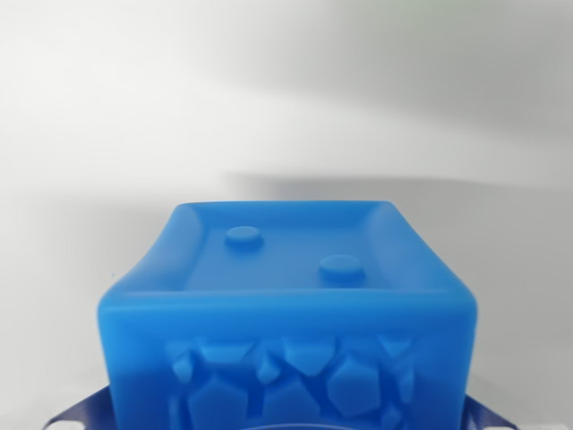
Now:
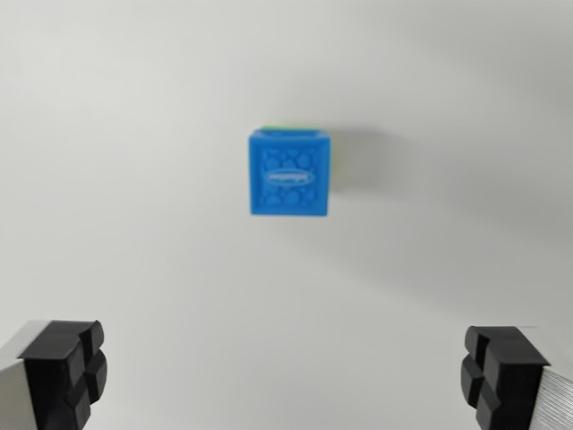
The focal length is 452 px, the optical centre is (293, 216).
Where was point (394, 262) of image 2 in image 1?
out of view
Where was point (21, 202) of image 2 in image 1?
out of view
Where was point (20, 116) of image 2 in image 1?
out of view
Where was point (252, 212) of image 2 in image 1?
out of view
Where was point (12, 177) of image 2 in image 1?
out of view
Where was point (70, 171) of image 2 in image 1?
out of view
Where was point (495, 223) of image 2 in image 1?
out of view
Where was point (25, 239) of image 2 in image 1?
out of view
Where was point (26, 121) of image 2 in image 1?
out of view
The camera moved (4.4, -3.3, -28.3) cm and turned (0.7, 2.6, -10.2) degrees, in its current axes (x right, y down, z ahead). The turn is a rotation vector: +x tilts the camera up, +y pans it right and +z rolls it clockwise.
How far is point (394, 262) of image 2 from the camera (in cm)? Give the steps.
Same point in image 1: out of view, so can't triangulate
Depth by eye ≈ 42.7 cm
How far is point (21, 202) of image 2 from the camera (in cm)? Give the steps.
Same point in image 1: out of view, so can't triangulate
Depth by eye ≈ 41.5 cm
